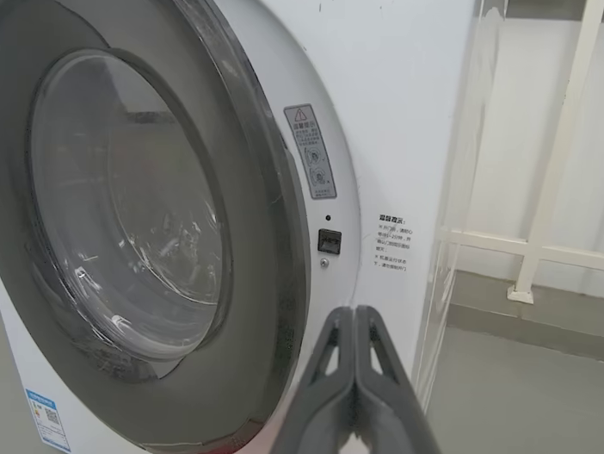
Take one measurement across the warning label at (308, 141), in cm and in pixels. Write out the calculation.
Real size ≈ 8.3 cm
Edge pixels: (297, 105), (327, 198)
Apparent size = √((327 - 297)² + (198 - 105)²) = 98 px
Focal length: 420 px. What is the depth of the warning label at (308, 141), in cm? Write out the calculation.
Distance from the camera = focal length · real size / apparent size = 420 · 8.3 / 98 = 35.6 cm
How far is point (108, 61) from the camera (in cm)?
40.1
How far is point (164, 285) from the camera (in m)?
0.516
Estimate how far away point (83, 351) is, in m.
0.505
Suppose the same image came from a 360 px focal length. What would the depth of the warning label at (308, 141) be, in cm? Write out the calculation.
Distance from the camera = focal length · real size / apparent size = 360 · 8.3 / 98 = 30.5 cm
